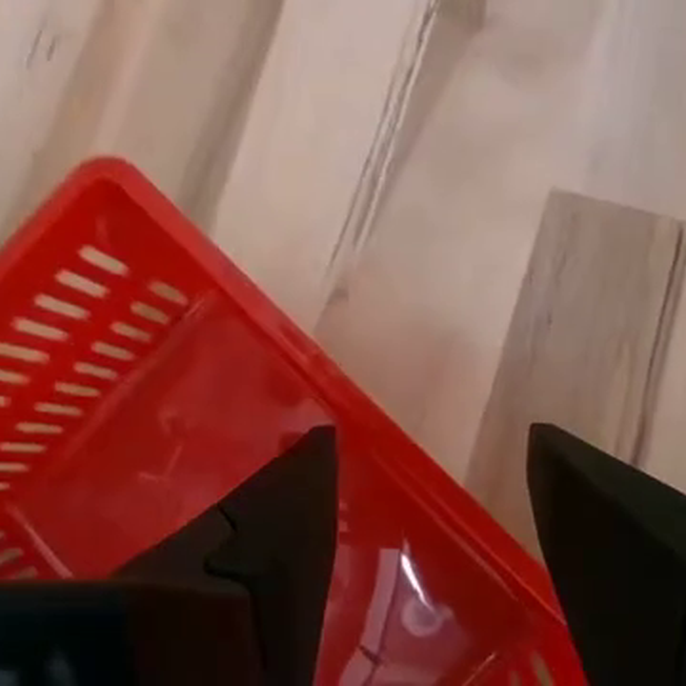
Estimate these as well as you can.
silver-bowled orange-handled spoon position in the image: Not in the image.
